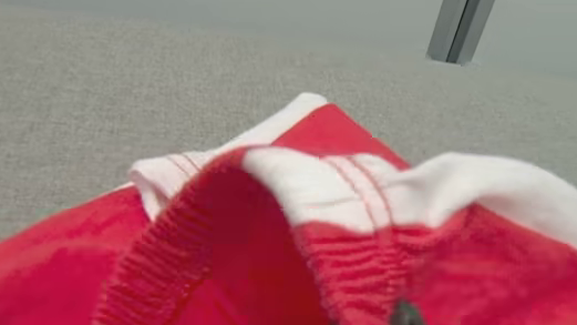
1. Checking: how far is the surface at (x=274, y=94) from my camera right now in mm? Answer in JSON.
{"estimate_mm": 295}
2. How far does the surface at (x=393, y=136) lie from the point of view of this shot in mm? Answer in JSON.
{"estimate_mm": 271}
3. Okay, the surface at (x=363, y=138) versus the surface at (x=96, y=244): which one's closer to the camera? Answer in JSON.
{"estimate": "surface at (x=96, y=244)"}
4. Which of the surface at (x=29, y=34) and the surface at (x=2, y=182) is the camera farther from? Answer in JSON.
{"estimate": "surface at (x=29, y=34)"}
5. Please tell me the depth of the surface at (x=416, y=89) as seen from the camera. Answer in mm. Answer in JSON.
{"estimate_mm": 326}
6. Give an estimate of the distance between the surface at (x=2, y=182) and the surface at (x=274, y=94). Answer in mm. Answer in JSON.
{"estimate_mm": 131}
